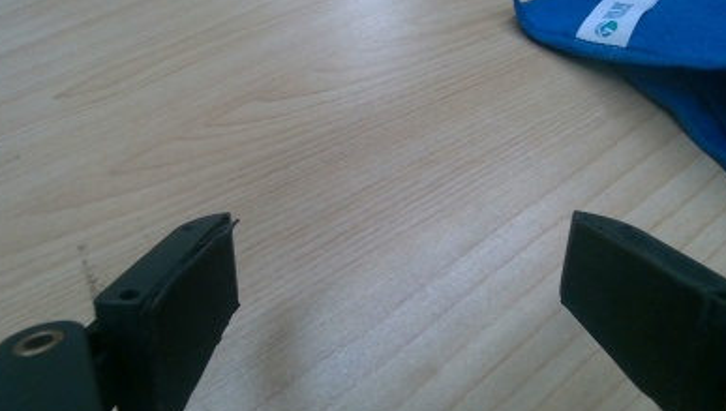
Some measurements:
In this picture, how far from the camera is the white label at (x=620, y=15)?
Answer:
17.3cm
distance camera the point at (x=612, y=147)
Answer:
15.4cm
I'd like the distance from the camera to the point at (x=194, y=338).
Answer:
7.5cm
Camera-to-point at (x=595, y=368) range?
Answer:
11.5cm
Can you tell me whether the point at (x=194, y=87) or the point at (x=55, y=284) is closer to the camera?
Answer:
the point at (x=55, y=284)
